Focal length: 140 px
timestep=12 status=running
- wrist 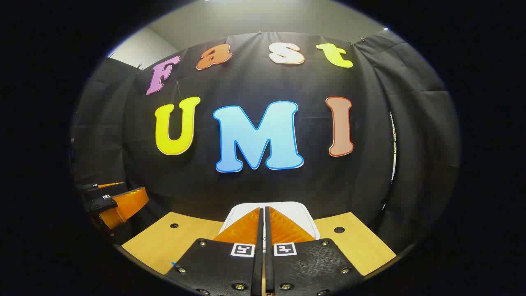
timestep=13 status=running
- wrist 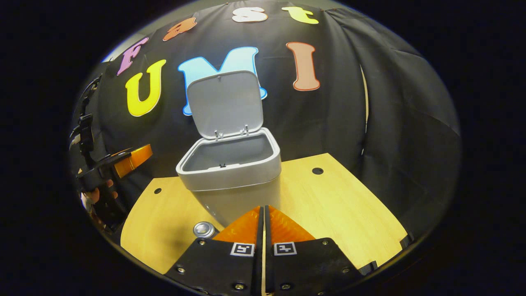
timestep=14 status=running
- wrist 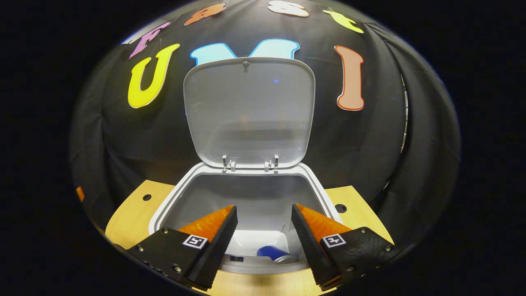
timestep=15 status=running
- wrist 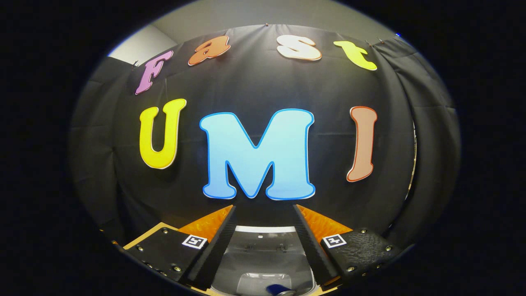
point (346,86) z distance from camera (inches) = 13.4
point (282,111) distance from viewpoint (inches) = 14.0
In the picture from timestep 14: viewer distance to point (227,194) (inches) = 10.3
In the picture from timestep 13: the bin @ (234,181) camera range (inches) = 8.0
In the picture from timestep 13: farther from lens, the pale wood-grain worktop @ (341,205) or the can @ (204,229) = pale wood-grain worktop
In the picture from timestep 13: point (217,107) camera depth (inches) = 12.3
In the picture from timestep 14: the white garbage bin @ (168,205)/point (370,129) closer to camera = white garbage bin @ (168,205)
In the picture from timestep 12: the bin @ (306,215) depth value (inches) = 11.1
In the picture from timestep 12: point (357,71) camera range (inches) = 18.0
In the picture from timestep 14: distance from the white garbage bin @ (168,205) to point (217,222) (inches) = 3.2
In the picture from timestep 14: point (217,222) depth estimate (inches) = 4.0
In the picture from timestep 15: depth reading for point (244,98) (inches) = 14.6
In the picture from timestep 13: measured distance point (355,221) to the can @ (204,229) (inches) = 16.3
